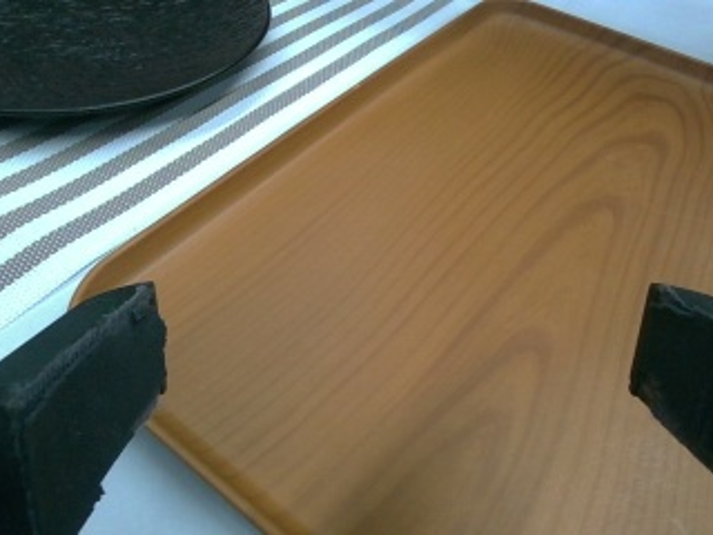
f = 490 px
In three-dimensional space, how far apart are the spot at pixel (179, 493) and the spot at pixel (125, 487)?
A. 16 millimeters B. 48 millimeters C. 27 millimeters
A.
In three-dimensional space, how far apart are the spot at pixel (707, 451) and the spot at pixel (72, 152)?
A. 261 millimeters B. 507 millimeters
A.
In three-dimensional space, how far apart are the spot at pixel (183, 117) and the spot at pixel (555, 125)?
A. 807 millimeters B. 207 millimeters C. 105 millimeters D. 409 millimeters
B.
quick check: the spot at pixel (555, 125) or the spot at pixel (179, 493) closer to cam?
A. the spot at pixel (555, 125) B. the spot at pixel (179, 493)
B.
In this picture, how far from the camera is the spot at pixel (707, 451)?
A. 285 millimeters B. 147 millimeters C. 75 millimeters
C.
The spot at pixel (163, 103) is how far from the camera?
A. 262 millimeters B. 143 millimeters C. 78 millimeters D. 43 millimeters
A.
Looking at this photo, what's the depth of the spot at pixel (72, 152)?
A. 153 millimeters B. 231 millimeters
B.
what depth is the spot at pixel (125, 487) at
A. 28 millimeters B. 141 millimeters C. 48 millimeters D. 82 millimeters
B.
